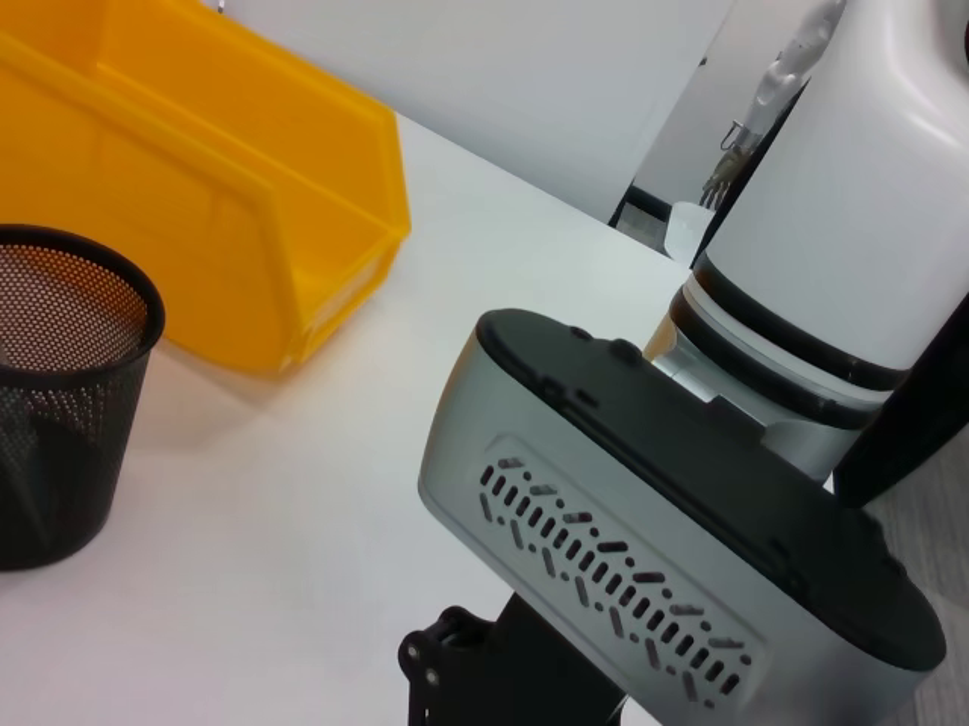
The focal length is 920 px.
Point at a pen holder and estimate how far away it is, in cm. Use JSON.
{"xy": [61, 392], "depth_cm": 29.8}
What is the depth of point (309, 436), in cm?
46.5
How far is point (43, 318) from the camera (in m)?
0.361
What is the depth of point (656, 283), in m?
0.760
